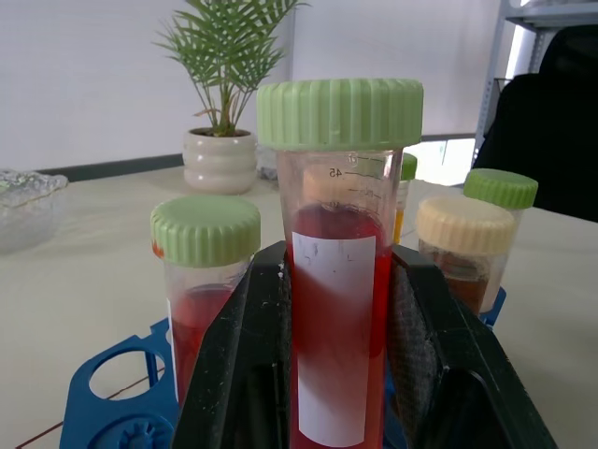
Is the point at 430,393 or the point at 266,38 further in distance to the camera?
the point at 266,38

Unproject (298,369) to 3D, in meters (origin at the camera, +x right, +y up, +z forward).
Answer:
(0.000, -0.034, 0.087)

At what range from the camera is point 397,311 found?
0.079m

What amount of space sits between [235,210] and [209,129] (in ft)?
1.471

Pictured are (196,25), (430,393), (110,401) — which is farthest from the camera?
(196,25)

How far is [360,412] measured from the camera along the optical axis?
85 millimetres

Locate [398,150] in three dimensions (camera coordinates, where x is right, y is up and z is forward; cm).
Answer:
(1.9, 1.5, 7.2)

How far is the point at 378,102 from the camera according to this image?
0.065m

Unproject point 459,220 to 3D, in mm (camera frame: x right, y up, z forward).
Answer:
(59, 2, 135)

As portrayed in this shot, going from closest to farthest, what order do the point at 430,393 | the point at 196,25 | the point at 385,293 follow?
the point at 430,393 < the point at 385,293 < the point at 196,25

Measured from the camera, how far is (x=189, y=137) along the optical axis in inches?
18.93

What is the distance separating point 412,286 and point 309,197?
26 millimetres

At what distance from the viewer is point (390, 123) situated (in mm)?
67

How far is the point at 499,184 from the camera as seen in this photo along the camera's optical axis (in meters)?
0.180

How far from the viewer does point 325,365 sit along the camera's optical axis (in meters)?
0.082

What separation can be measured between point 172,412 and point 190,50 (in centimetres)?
40.5

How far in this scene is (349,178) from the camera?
0.233ft

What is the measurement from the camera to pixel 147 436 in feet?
0.403

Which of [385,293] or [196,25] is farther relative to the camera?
[196,25]

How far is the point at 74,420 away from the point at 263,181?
0.474 metres

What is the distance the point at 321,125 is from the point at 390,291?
42 mm

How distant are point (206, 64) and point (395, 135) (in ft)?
1.405

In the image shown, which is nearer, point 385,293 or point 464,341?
point 464,341
